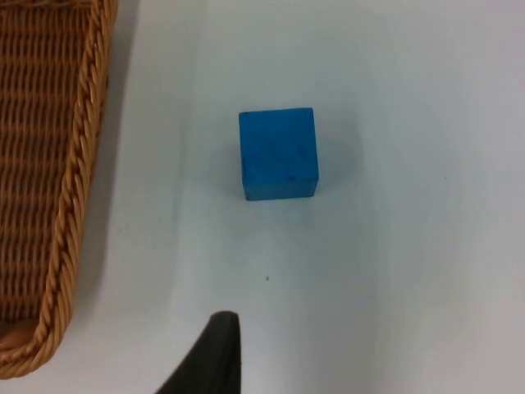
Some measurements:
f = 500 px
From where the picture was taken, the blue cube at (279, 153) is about 32 centimeters away.
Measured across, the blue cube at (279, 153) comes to 5 centimeters.
